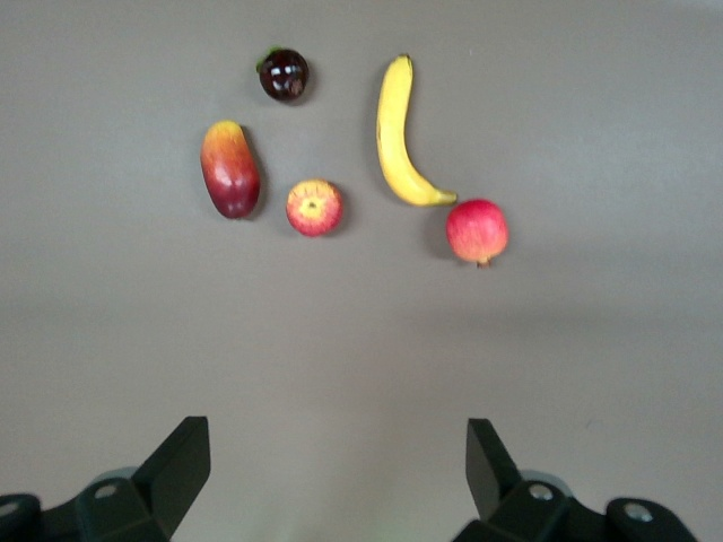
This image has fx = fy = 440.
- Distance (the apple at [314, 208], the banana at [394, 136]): 5 inches
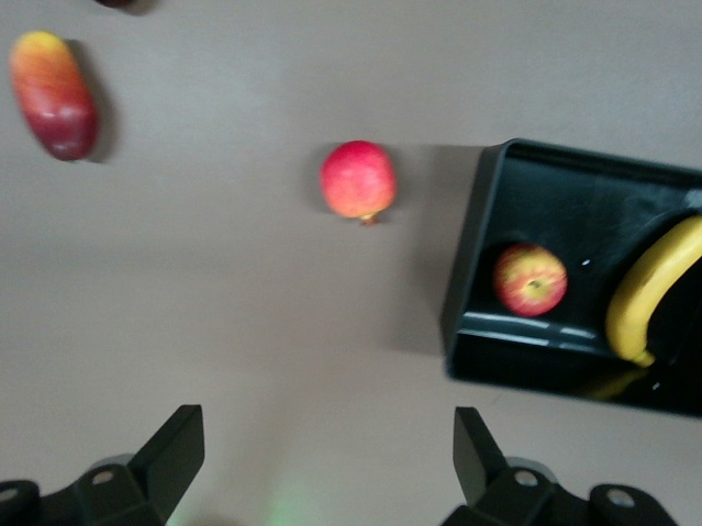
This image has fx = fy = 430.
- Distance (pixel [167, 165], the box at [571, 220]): 18 inches
